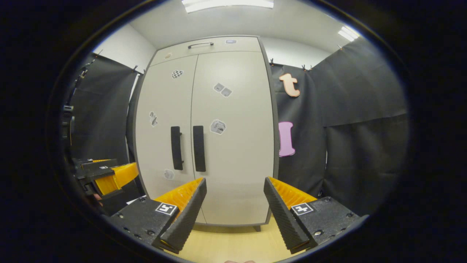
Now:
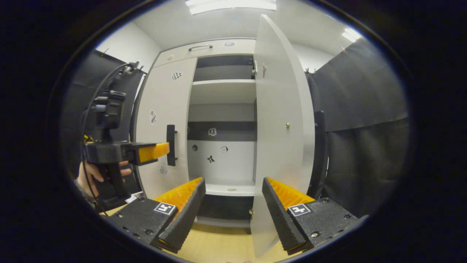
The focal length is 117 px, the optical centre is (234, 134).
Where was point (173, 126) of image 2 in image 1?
[177, 128]
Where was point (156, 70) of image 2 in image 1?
[153, 69]
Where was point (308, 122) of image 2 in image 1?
moved
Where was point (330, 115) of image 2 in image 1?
[327, 111]
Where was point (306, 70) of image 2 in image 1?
[302, 67]
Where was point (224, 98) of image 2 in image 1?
hidden
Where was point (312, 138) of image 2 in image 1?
moved
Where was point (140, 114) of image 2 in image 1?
[139, 116]
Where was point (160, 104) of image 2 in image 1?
[161, 105]
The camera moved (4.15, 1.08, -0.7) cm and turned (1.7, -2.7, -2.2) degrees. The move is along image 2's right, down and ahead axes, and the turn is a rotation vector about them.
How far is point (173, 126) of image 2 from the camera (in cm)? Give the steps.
Match in image 1: (177, 128)
Lens distortion: too large to triangulate
Depth by eye ≈ 32.3 cm
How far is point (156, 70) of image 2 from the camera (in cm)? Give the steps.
Match in image 1: (153, 69)
Lens distortion: too large to triangulate
Depth by eye ≈ 38.0 cm
